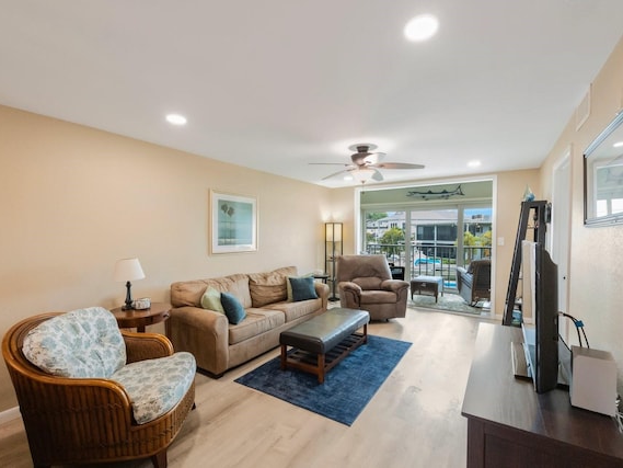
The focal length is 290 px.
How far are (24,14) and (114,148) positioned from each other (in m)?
1.69

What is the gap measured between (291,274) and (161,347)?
2620mm

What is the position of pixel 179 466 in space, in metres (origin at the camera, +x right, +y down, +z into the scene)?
(-0.80, 1.41, 1.80)

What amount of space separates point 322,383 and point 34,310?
2479mm

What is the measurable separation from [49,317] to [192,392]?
44.6 inches

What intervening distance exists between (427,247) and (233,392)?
17.6 ft

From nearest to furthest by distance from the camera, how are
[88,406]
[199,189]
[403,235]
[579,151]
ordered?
[88,406], [579,151], [199,189], [403,235]

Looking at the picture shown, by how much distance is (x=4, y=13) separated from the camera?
137 cm

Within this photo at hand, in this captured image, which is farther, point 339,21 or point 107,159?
point 107,159

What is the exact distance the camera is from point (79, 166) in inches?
106

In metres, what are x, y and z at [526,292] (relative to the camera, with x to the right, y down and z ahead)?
(3.16, 0.85, 4.04)

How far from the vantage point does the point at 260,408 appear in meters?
2.33

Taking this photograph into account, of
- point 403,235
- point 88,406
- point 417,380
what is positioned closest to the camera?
point 88,406

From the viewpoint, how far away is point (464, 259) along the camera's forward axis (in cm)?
614

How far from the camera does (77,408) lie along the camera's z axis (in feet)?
5.44

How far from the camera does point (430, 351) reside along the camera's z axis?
330 cm

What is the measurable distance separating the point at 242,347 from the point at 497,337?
2352 mm

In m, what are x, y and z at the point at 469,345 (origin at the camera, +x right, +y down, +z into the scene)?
(1.96, 1.38, 3.44)

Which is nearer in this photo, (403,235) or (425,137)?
(425,137)

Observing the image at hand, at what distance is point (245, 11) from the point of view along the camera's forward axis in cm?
129

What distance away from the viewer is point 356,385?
2.61m

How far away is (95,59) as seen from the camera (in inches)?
67.0

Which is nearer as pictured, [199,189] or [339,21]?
[339,21]
